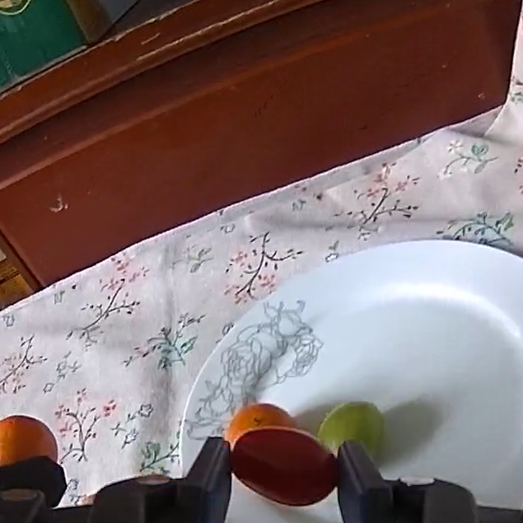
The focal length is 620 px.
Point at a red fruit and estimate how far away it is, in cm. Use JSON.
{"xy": [284, 465], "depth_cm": 14.1}
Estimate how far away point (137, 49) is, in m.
0.35
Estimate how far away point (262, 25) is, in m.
0.36
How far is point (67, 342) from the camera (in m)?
0.43
